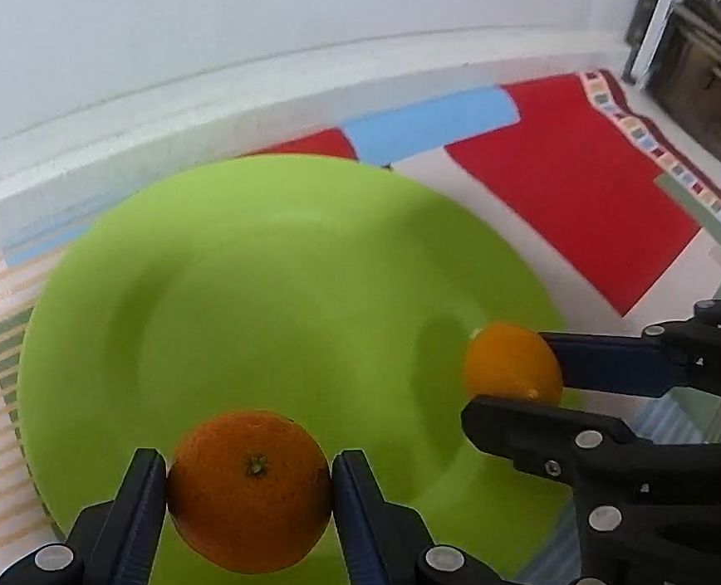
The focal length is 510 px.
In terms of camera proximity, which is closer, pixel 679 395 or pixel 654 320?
pixel 679 395

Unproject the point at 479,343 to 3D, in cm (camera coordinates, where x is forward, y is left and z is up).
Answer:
(15.9, -3.8, -1.6)

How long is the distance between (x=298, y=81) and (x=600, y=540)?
9.80 inches

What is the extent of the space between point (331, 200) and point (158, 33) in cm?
11.3

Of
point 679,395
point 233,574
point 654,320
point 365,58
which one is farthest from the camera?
point 365,58

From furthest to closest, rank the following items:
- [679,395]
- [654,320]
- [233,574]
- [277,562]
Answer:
[654,320]
[679,395]
[233,574]
[277,562]

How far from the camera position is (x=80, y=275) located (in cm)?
18.2

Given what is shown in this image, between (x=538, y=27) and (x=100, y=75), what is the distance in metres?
0.351

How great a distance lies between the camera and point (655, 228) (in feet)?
1.039

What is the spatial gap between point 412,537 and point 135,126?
0.690 feet

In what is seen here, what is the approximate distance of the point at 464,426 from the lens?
0.489 ft

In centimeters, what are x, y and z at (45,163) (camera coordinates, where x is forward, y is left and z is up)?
(19.0, 13.6, 6.1)

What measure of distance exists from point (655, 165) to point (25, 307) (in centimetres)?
46.5

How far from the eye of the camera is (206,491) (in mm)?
98

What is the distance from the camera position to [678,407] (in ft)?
0.727

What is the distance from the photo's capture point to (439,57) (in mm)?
311

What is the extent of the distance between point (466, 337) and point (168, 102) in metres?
0.173

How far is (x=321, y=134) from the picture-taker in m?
0.275

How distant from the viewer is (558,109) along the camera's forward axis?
37.9 cm

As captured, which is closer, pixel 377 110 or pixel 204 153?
pixel 204 153

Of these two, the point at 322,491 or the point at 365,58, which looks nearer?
the point at 322,491

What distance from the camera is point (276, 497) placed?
100mm

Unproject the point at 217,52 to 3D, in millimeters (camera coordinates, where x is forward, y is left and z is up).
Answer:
(220, 63, 117)
